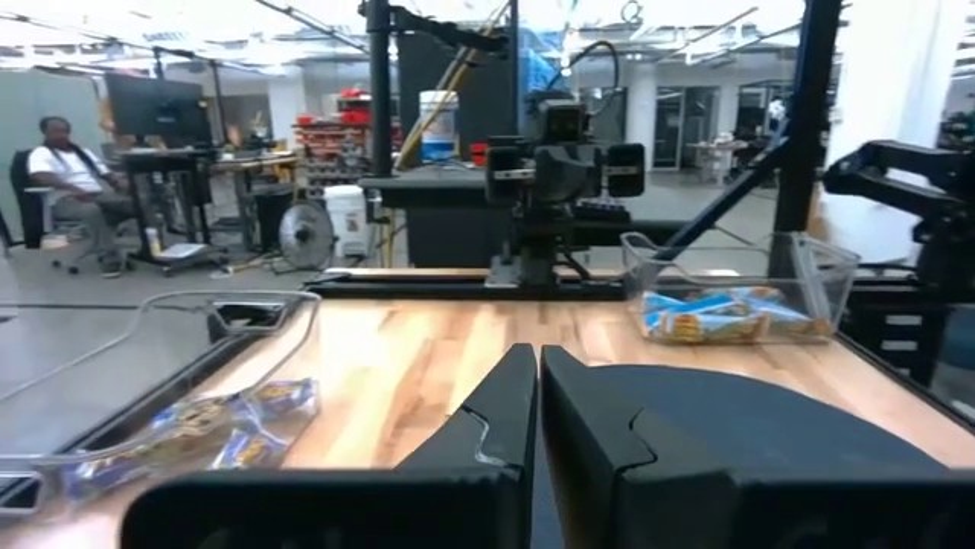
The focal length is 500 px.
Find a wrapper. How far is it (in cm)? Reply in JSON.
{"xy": [252, 449], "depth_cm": 45.7}
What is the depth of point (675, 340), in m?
0.747
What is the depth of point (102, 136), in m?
4.081
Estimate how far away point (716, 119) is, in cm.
464.9
